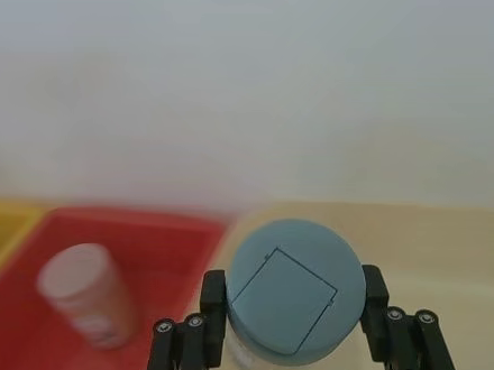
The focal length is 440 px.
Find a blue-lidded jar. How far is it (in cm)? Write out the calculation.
Pixel: (292, 305)
Endpoints: (243, 340), (343, 240)
Apparent size = √((343 - 243)² + (340 - 240)²) = 141 px
Actual size ≈ 5.0 cm
Distance = focal length · actual size / apparent size = 440 · 5.0 / 141 = 15.6 cm
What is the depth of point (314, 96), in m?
0.286
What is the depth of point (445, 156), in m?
0.291
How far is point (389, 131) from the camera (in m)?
0.290
